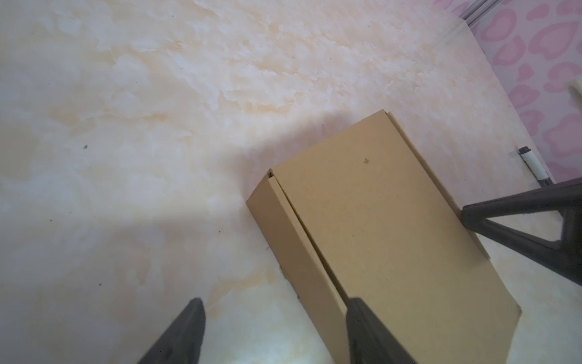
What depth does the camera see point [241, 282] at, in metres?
0.161
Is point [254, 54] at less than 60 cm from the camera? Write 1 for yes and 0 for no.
1
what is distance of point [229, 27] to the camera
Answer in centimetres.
24.0
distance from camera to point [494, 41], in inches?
25.8
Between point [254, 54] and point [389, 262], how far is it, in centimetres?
22.3
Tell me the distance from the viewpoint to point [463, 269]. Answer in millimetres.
201
